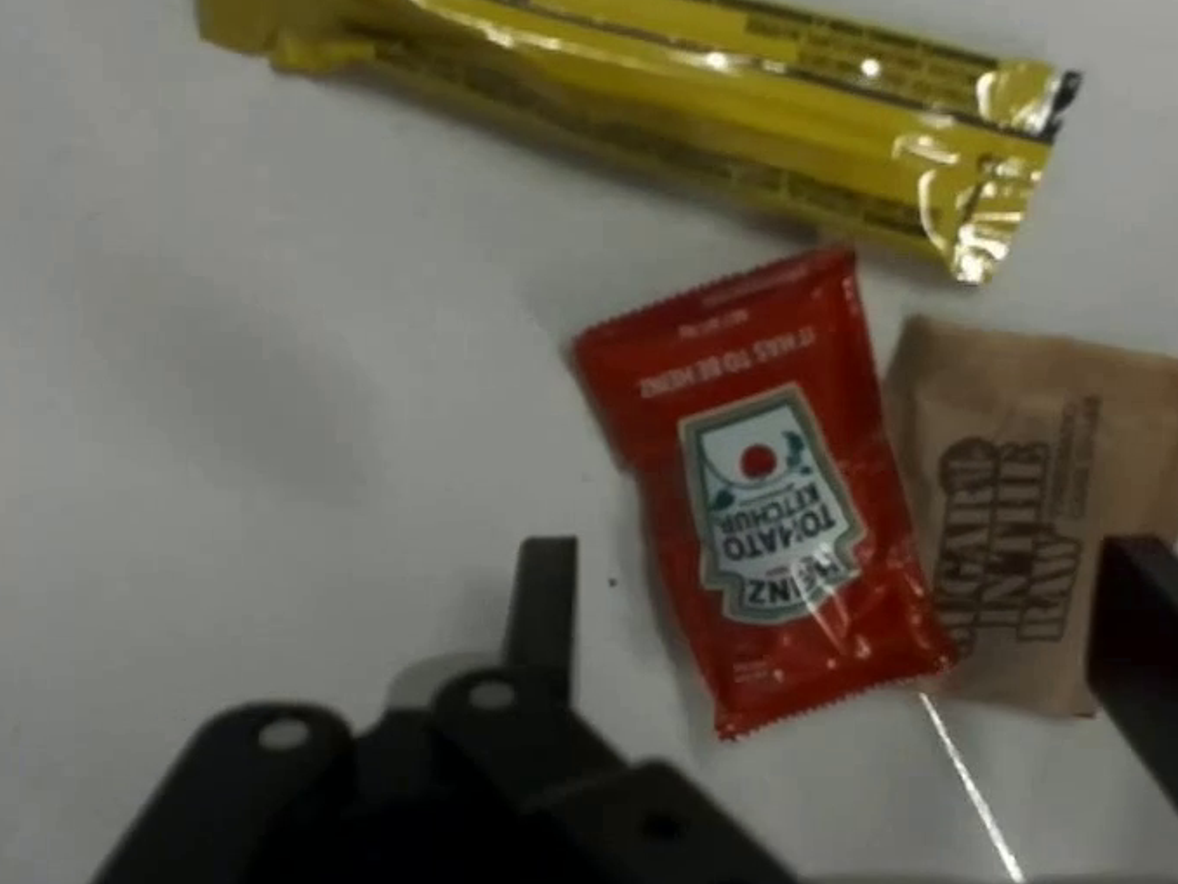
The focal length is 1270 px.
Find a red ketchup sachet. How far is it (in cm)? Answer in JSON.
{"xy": [768, 501], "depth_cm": 17.4}
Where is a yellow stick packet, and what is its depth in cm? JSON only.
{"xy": [640, 65], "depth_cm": 14.9}
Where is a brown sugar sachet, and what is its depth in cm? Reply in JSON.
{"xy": [1039, 501], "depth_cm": 18.8}
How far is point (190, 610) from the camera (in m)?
0.187
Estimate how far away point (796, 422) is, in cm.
17.2
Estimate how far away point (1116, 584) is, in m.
0.157
